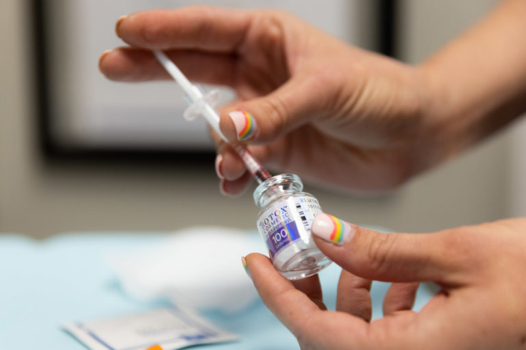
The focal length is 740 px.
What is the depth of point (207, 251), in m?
0.39
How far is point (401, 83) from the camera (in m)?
0.38
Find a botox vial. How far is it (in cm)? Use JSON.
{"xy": [288, 225], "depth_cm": 26.8}
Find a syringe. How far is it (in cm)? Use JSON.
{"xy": [208, 114], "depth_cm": 32.7}
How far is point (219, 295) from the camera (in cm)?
35.7
